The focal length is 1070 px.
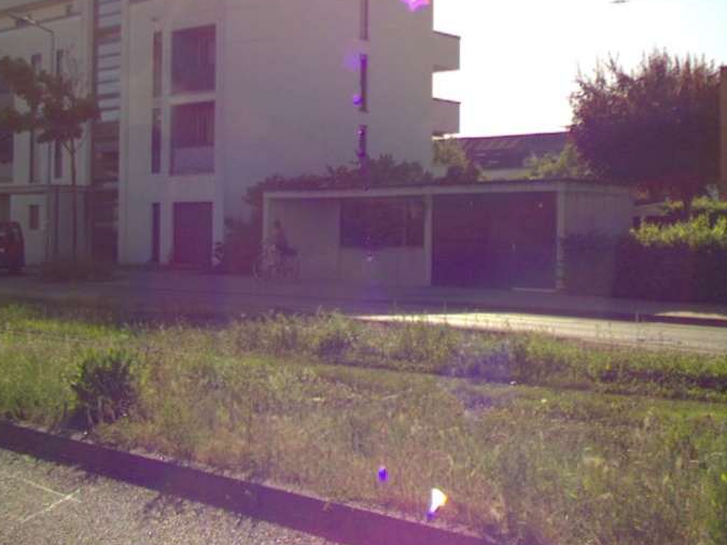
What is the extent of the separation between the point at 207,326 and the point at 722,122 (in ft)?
53.2

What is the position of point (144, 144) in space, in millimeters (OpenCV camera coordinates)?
(-8233, -4672, 40133)

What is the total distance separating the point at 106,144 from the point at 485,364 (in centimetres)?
3491

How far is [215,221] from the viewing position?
3759 centimetres

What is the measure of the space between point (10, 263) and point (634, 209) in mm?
19427

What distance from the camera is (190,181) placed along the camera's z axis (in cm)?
3845

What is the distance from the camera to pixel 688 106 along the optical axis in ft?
98.3

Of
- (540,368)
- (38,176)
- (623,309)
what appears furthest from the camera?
(38,176)

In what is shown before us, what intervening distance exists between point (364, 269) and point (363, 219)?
1591mm

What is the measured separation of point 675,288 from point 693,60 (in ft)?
38.9

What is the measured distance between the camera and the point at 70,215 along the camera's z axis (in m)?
39.1

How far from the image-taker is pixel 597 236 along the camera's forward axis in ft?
81.9

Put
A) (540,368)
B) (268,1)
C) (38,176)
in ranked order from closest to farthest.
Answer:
(540,368), (268,1), (38,176)

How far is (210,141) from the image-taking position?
3995cm

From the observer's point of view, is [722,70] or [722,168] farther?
[722,70]

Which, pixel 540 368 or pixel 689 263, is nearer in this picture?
pixel 540 368

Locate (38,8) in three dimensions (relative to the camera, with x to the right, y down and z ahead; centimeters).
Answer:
(-1460, -1155, 4742)

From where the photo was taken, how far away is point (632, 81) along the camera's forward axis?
3130cm

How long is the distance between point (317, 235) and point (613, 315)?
14554 millimetres

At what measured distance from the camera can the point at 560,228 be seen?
24.7m

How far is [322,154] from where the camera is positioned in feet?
135

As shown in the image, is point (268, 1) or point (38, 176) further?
point (38, 176)

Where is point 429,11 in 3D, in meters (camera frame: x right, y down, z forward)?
(2.84, -11.02, 46.03)
